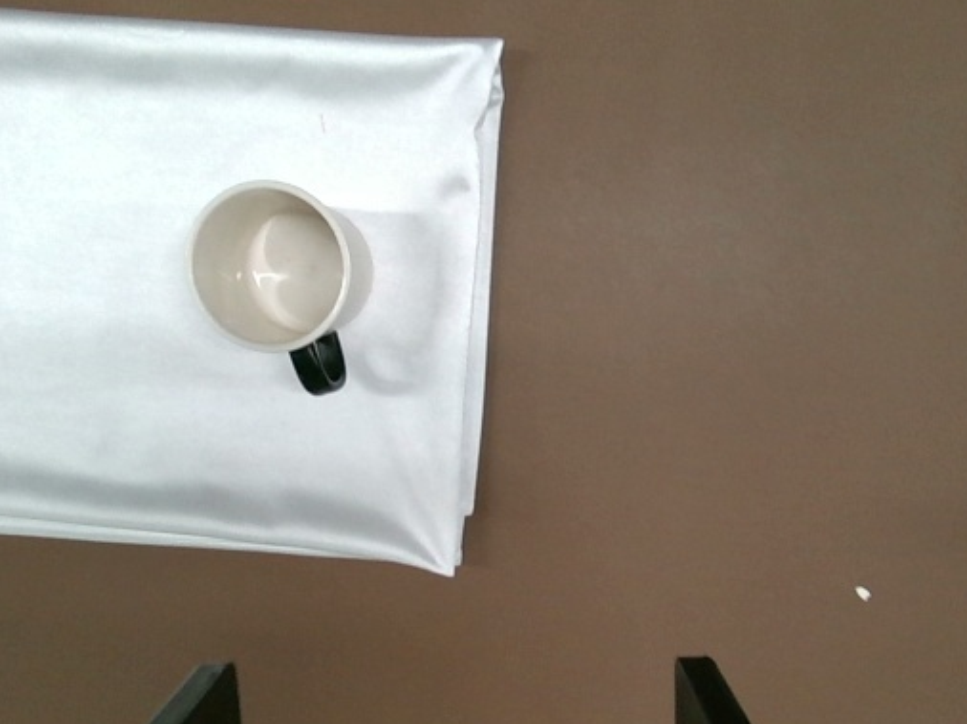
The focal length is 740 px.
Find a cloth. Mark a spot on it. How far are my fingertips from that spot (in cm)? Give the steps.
Where the fingertips would meet: pixel (460, 669), depth ≈ 16.4 cm
Cloth: pixel (73, 402), depth ≈ 51.1 cm
Ahead = object depth - fingertip depth = 51.1 - 16.4 = 34.7 cm
Right of the fingertips ≈ -29.2 cm
Down from the fingertips ≈ -5.9 cm
Straight-line distance = √(ahead² + right² + down²) = √(34.7² + (-29.2)² + (-5.9)²) = 45.7 cm
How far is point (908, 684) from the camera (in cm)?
53.1
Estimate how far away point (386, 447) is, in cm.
50.7
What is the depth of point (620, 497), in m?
0.517
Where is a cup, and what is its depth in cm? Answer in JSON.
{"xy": [281, 268], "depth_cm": 49.7}
